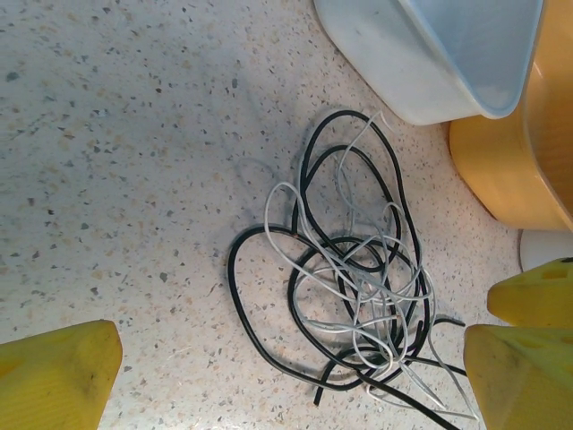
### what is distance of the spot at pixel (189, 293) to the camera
Maybe 16.2 cm.

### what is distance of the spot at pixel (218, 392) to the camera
Maybe 16.6 cm.

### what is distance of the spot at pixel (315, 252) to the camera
Maybe 20.3 cm.

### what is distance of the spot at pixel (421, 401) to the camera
Maybe 25.4 cm.

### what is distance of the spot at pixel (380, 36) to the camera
Maybe 19.6 cm.

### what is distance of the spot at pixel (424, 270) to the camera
Maybe 26.1 cm.

